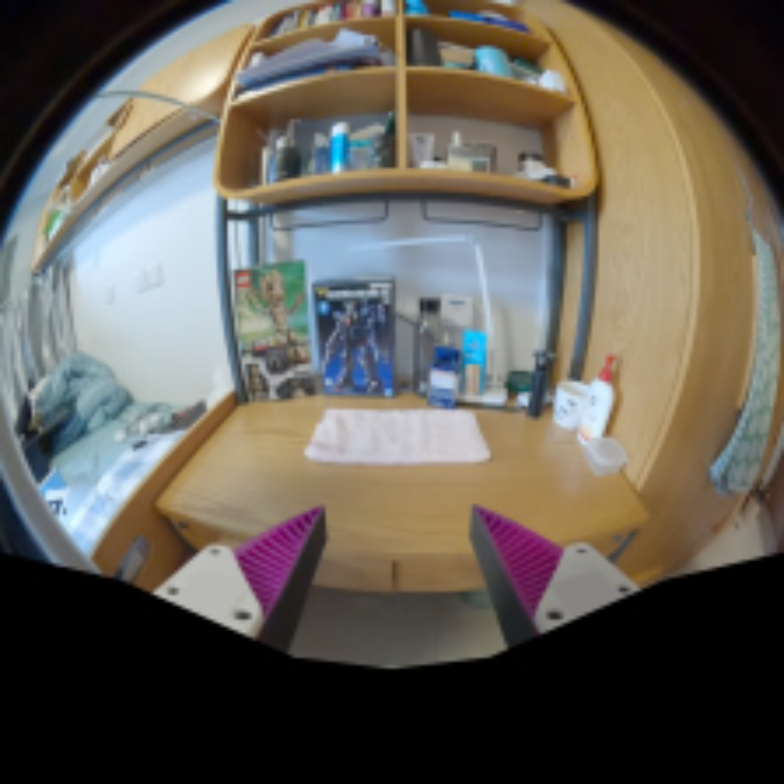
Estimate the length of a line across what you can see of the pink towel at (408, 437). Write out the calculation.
Actual span ≈ 34.5 cm
Edges: (316, 437), (481, 437)
Span in pixels = 481 - 316 = 165 px
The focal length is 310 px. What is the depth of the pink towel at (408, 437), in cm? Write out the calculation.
Distance from the camera = focal length × actual span / span in pixels = 310 × 34.5 / 165 = 64.8 cm
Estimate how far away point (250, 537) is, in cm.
39.5
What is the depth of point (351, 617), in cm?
82.6
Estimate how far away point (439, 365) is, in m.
0.720
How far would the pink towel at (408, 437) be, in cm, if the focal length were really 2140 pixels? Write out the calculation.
Distance from the camera = focal length × actual span / span in pixels = 2140 × 34.5 / 165 = 447.5 cm
